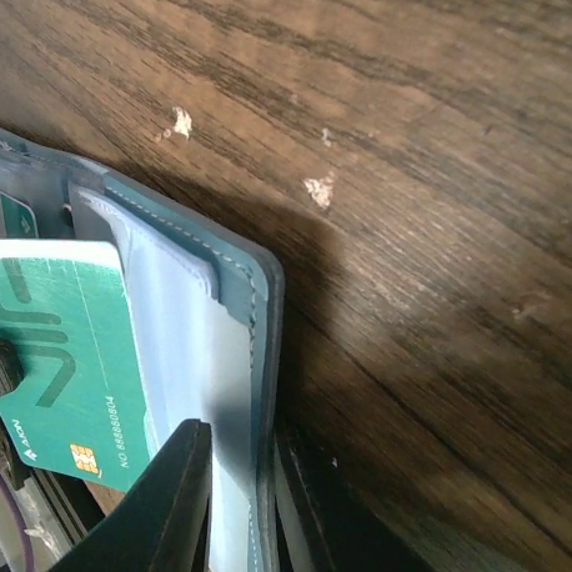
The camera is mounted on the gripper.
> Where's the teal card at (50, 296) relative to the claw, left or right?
left
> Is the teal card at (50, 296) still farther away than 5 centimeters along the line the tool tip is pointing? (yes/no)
no
